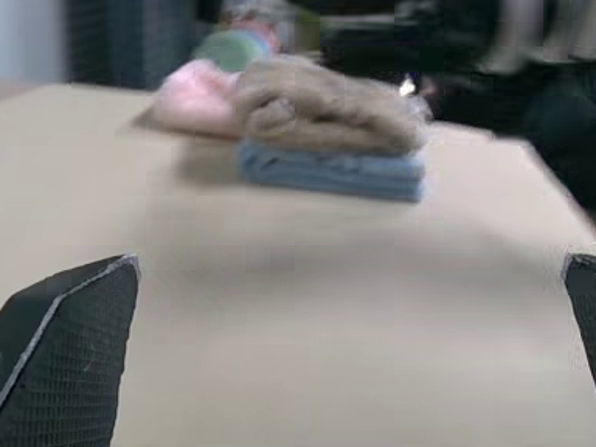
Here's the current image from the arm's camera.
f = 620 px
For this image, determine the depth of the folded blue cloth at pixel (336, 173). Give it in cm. 48.8 cm from the camera.
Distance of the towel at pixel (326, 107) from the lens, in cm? It's 47.2 cm away.
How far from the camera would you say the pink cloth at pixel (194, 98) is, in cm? I'd estimate 61.5 cm.
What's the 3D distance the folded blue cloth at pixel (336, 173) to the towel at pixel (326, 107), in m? Somewhere around 0.052 m.
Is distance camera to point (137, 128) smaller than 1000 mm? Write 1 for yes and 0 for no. 1
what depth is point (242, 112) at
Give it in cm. It's 49.1 cm away.
